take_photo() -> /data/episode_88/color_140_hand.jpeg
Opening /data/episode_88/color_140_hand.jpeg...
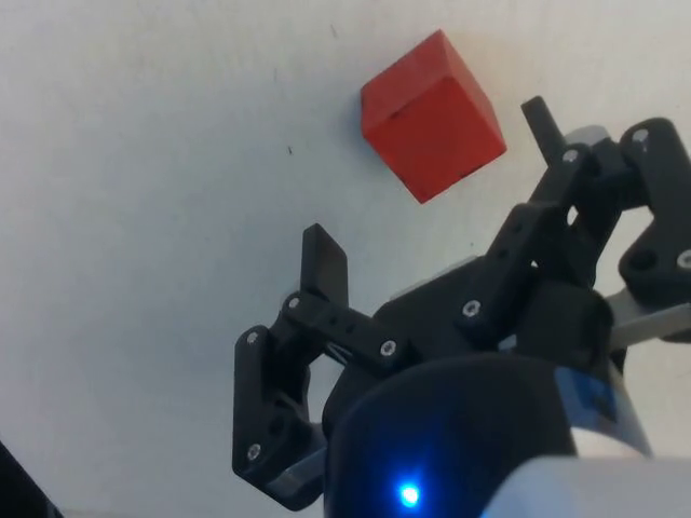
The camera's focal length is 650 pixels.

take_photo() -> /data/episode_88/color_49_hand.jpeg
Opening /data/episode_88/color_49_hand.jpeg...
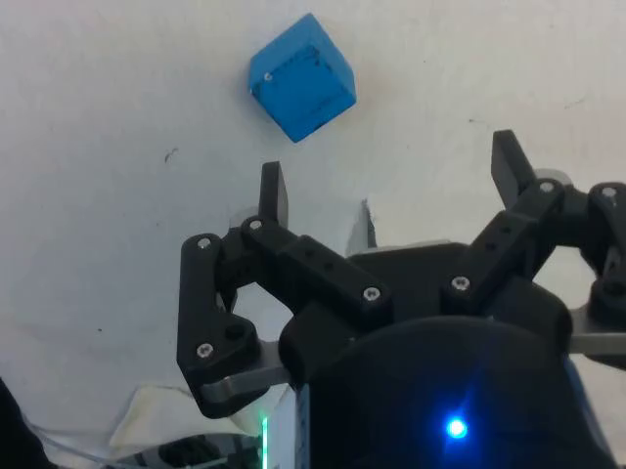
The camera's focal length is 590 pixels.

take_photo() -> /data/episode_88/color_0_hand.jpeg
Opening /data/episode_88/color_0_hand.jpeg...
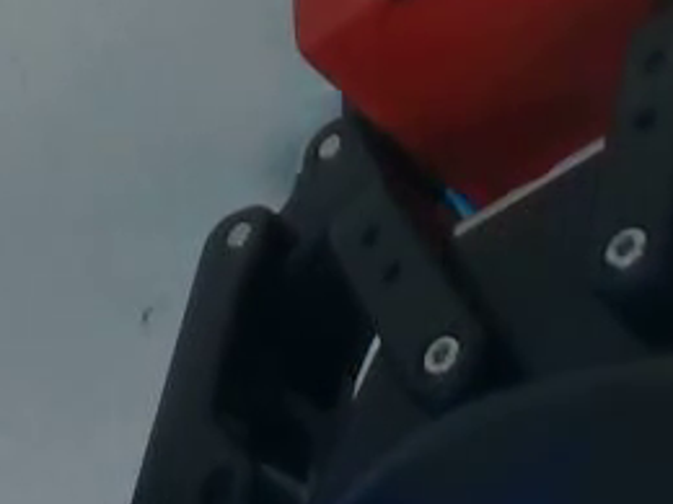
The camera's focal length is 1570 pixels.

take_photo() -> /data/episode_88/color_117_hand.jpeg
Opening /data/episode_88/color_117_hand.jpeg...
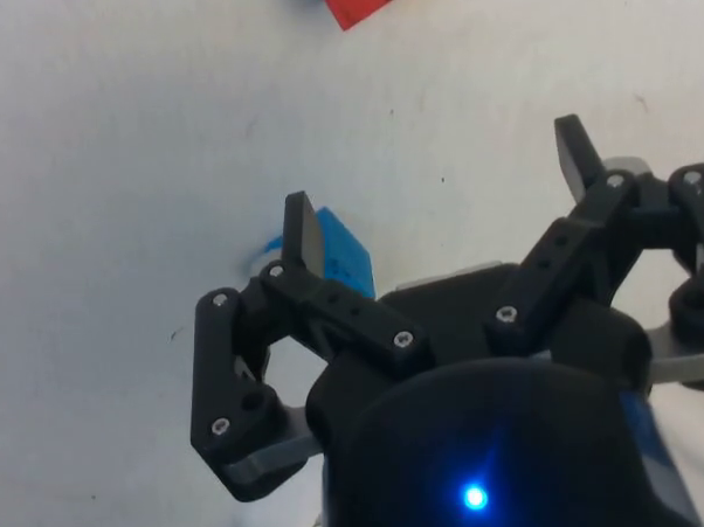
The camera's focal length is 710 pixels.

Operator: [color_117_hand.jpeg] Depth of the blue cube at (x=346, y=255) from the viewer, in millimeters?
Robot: 435
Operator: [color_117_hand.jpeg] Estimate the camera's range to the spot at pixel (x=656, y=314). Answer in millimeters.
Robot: 535
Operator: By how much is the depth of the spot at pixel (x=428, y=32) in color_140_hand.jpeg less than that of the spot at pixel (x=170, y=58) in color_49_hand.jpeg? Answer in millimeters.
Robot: 83
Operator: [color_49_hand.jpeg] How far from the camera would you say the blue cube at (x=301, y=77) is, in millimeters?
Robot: 360
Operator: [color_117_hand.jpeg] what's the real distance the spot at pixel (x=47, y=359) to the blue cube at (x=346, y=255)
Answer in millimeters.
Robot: 242
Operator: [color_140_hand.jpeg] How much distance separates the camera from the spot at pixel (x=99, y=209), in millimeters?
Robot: 391
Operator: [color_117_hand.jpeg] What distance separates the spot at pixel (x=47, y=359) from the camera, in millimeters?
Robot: 514
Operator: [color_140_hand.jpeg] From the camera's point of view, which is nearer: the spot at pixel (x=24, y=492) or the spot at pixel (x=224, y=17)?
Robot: spot at pixel (x=224, y=17)
